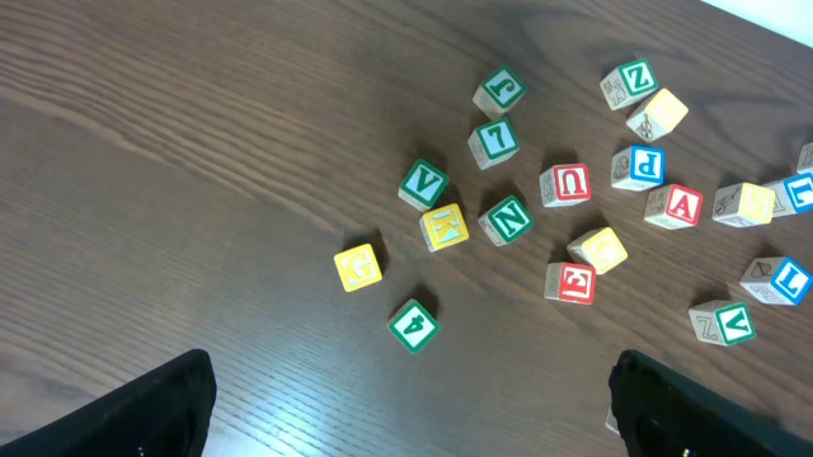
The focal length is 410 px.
Q: gripper pushed 50 centimeters where it points... still short of the yellow cube at [357, 264]? Return a boolean.
A: False
Q: depth from camera for the pale yellow-faced cube at [597, 249]
Tell me briefly.
A: Roughly 33.5 centimeters from the viewpoint.
Q: does the gripper need to shift left to line up with the pale yellow-faced cube at [597, 249]
Return a boolean.
A: False
Q: Identify whether the yellow cube at [357, 264] is left or right of the gripper in the image. Tell me briefly.
A: My answer: left.
